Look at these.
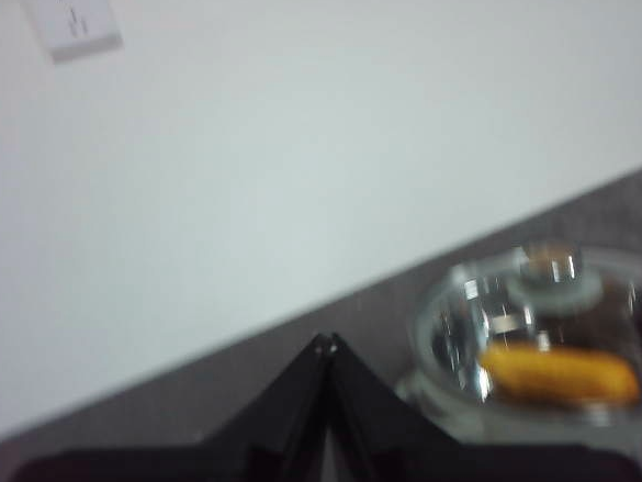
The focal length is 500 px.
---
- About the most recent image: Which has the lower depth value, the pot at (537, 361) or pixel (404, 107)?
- Should be the pot at (537, 361).
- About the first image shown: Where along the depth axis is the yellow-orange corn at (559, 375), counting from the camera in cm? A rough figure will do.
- Close to 44 centimetres.
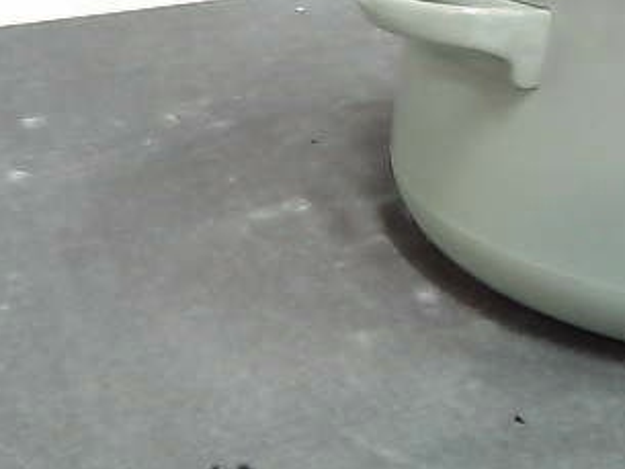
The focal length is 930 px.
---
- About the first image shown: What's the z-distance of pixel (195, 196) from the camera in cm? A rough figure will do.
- Pixel (195, 196) sits about 71 centimetres away.
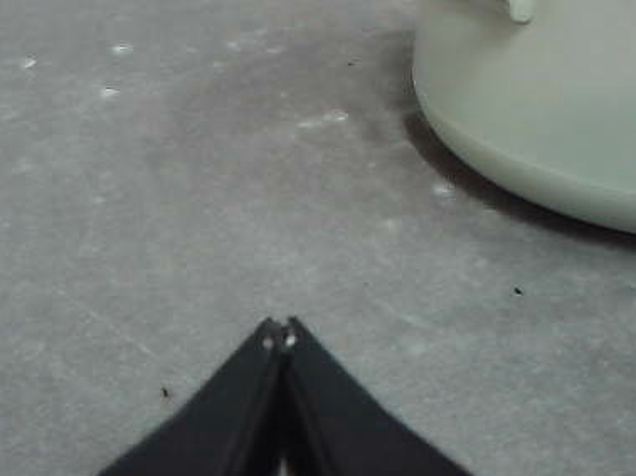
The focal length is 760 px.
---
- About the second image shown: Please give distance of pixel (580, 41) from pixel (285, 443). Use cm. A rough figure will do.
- roughly 15 centimetres
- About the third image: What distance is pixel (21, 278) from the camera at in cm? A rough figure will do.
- About 33 centimetres from the camera.
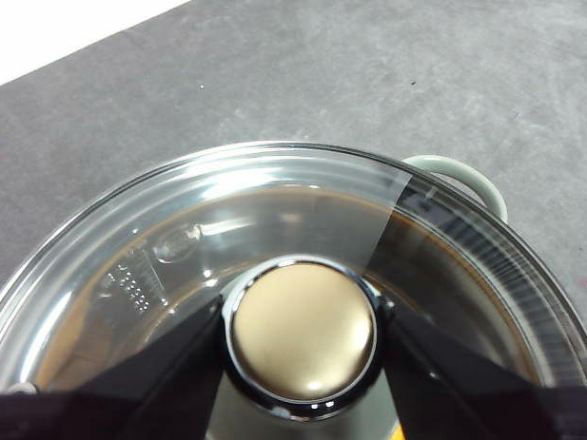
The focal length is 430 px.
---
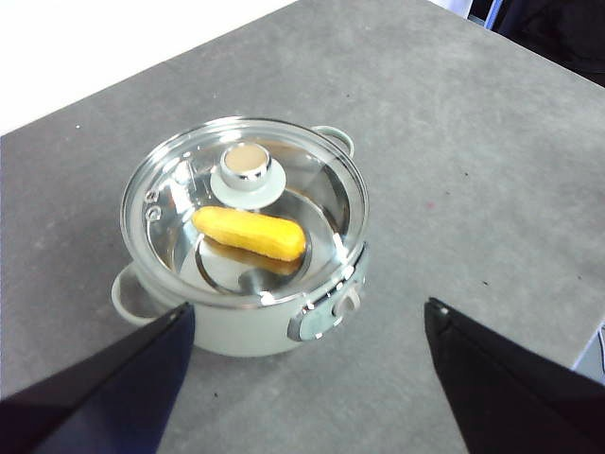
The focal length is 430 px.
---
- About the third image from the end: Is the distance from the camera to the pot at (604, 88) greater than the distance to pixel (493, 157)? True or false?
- False
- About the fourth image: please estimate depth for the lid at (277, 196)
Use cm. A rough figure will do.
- Depth: 23 centimetres.
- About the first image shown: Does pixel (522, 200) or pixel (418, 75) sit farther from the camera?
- I think pixel (522, 200).
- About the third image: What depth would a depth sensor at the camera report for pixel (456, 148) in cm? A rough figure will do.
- Approximately 36 centimetres.
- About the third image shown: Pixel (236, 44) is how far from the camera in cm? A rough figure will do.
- I'd say 53 centimetres.
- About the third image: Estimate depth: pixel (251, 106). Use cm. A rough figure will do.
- Depth: 45 centimetres.
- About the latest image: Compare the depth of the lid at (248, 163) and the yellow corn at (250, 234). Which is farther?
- My answer is the yellow corn.
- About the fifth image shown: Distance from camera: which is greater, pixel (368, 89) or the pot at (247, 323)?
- It's pixel (368, 89).
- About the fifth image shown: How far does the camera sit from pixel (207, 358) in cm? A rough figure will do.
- Somewhere near 47 centimetres.
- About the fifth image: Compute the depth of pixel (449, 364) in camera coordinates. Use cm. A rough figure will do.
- Approximately 11 centimetres.
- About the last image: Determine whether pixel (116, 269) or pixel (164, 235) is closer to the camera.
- I'd say pixel (164, 235).
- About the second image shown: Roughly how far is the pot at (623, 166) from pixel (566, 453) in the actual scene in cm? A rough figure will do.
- It's about 9 centimetres.
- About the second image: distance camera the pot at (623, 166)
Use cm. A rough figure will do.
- Close to 30 centimetres.
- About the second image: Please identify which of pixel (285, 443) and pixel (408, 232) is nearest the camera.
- Closer: pixel (285, 443)
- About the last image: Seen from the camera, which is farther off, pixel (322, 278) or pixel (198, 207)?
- Pixel (198, 207) is deeper.
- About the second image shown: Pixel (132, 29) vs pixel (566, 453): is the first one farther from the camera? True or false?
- True
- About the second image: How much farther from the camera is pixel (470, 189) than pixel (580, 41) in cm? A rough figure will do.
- Close to 5 centimetres.
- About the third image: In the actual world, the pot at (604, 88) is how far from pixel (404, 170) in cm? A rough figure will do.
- Looks like 12 centimetres.
